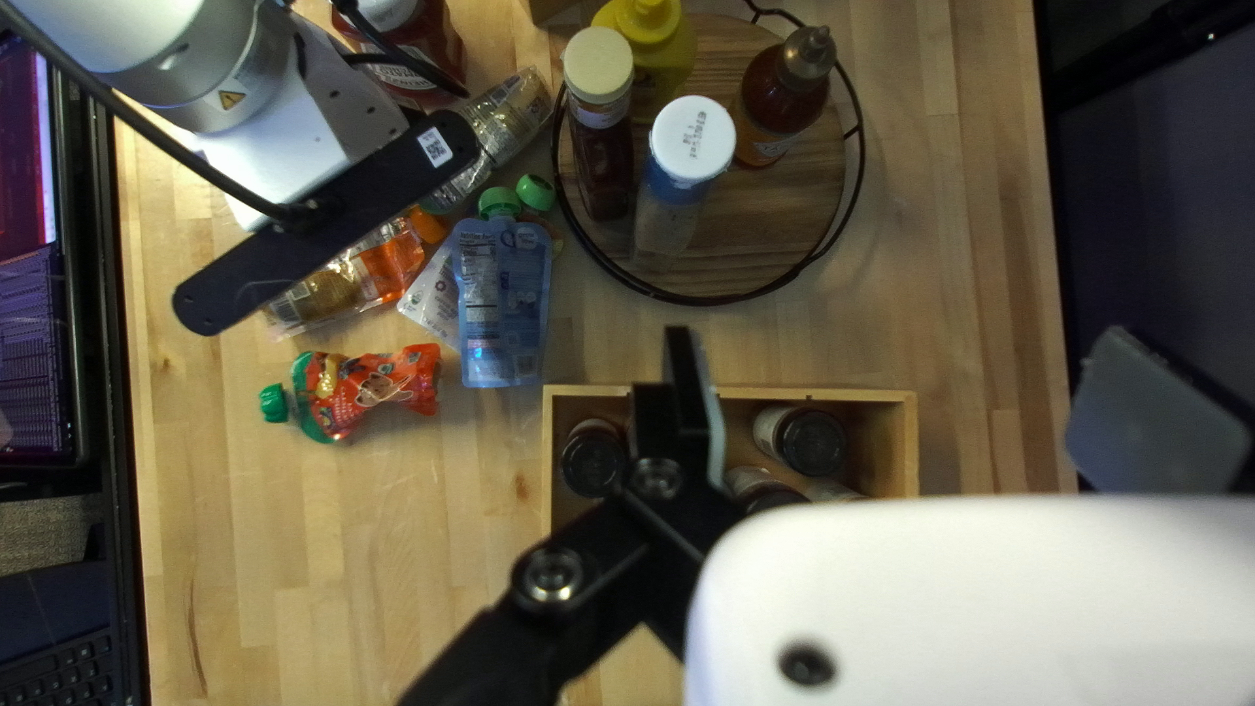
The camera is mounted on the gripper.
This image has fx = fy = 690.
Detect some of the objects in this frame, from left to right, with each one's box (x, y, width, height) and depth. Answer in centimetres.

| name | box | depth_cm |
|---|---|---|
| red food pouch | [261, 344, 179, 99] | 52.1 |
| blue food pouch | [450, 188, 102, 200] | 52.3 |
| wooden box | [541, 385, 378, 321] | 49.4 |
| round wooden tray | [554, 14, 302, 291] | 54.1 |
| spice jar | [560, 418, 68, 81] | 43.9 |
| yellow mustard bottle | [592, 0, 105, 124] | 40.3 |
| clear bottle white cap | [649, 95, 87, 89] | 33.4 |
| spice jar | [724, 465, 84, 49] | 46.1 |
| brown sauce bottle | [731, 26, 104, 142] | 41.1 |
| spice jar | [752, 404, 96, 73] | 44.7 |
| spice jar | [801, 477, 66, 25] | 48.6 |

